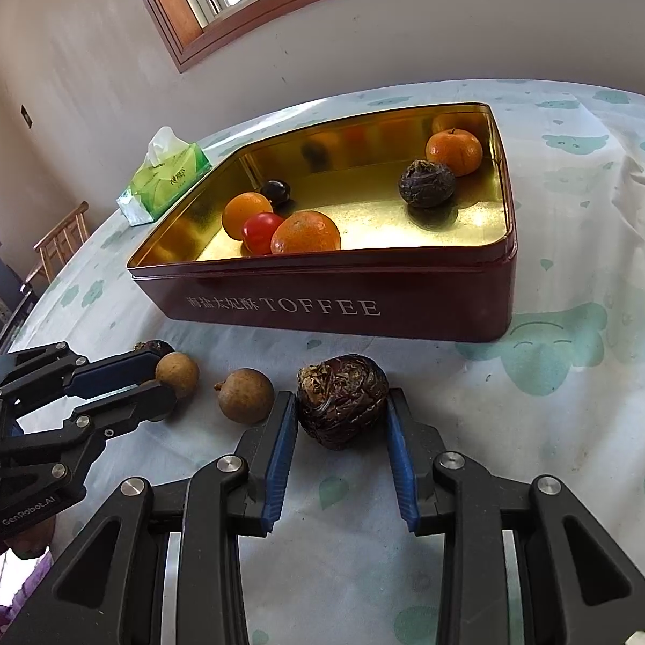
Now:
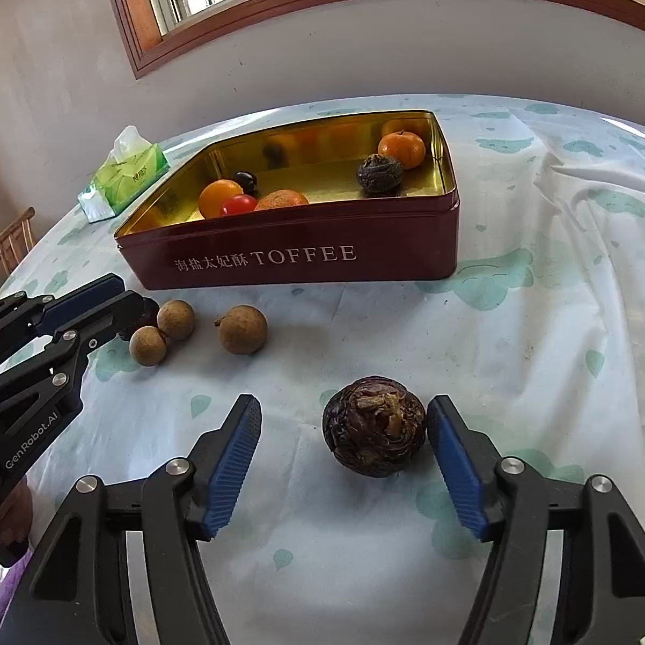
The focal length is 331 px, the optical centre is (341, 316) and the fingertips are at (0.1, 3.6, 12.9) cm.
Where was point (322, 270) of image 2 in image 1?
[342, 322]
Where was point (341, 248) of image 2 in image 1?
[361, 302]
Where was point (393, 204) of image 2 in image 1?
[426, 254]
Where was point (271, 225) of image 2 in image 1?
[280, 272]
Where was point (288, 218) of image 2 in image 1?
[300, 266]
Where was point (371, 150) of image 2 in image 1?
[421, 150]
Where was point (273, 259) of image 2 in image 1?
[286, 307]
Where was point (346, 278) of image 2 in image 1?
[371, 332]
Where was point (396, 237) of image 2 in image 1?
[431, 293]
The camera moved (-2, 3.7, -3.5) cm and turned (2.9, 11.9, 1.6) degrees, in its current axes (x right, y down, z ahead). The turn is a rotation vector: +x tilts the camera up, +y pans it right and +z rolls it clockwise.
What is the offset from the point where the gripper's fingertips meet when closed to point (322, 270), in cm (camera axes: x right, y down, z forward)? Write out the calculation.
Match in image 1: (342, 322)
Lens distortion: small
With the camera's turn undone = (342, 322) rotated by (-2.9, -11.9, -1.6) degrees = (273, 340)
Parallax in y = 340 - 270 = 70 px
Pixels from centre = 340 - 316 = 24 px
Depth = (focal length · move down - pixels from centre · move ahead) / parallax = (331 · 3.7 - 24 · (-3.5)) / 70 = (1224.7 - (-84)) / 70 = 1308.7 / 70 = 18.7 cm
Right of the camera = (x - centre x) · depth / focal length = (322 - 341) · 18.7 / 331 = -1.1 cm
Down from the camera = (y - centre y) · depth / focal length = (270 - 316) · 18.7 / 331 = -2.6 cm
Offset = (right, down, depth) - fingertips = (-1.1, -2.6, 18.7) - (0.1, 3.6, 12.9) = (-1.2, -6.2, 5.8) cm
Between the fingers? no
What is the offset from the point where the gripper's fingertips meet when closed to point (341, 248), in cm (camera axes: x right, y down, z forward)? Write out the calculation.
Match in image 1: (361, 302)
Lens distortion: small
With the camera's turn undone = (361, 302) rotated by (-2.9, -11.9, -1.6) degrees = (292, 319)
Parallax in y = 319 - 248 = 71 px
Pixels from centre = 319 - 316 = 3 px
Depth = (focal length · move down - pixels from centre · move ahead) / parallax = (331 · 3.7 - 3 · (-3.5)) / 71 = (1224.7 - (-10.5)) / 71 = 1235.2 / 71 = 17.4 cm
Right of the camera = (x - centre x) · depth / focal length = (341 - 341) · 17.4 / 331 = 0.0 cm
Down from the camera = (y - centre y) · depth / focal length = (248 - 316) · 17.4 / 331 = -3.6 cm
Offset = (right, down, depth) - fingertips = (0.0, -3.6, 17.4) - (0.1, 3.6, 12.9) = (-0.1, -7.2, 4.5) cm
Between the fingers? no
